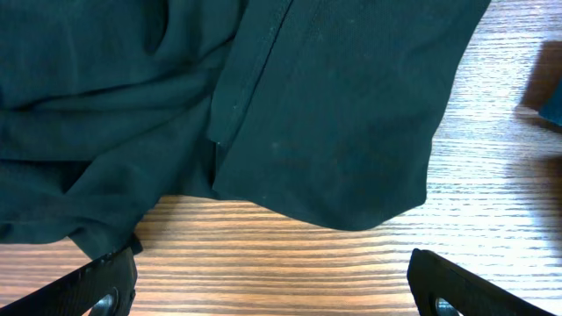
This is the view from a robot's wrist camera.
The lateral and vertical move bringing the gripper in line with the dark garment at x=260, y=101 is 11 millimeters left and 31 millimeters up.
Measured along the approach axis, the fingertips are short of the dark garment at x=260, y=101 by 95 millimeters.
